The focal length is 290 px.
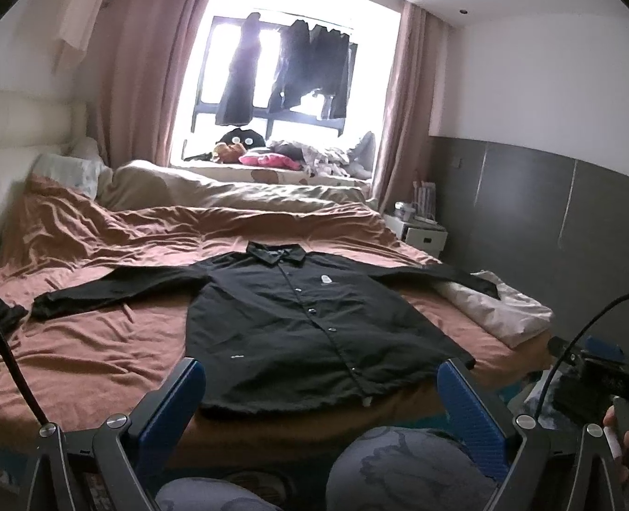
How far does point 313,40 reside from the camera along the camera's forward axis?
1.940m

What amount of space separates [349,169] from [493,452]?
242.6 centimetres

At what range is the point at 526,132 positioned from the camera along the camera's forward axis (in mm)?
1337

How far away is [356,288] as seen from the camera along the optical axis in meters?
0.688

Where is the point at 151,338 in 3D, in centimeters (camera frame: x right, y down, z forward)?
(-28.5, 13.9, 42.6)

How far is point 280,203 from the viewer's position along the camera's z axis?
1.333m

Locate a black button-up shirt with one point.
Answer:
(288, 325)

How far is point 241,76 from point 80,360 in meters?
2.315

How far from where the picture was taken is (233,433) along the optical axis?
0.285 meters

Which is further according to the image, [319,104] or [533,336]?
[319,104]

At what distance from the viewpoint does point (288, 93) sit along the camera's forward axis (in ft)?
6.758

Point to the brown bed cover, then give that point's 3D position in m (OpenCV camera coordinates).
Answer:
[98, 340], at (-0.375, 0.139, 0.377)

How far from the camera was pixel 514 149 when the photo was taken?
4.733 feet

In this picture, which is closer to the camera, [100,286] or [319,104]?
[100,286]

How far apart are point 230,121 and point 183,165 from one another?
0.600 metres

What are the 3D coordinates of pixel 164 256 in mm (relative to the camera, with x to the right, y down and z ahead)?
(-458, -2, 793)

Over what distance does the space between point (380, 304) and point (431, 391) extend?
250 millimetres

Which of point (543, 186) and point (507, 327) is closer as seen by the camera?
point (507, 327)

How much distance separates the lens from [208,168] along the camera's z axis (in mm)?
1792
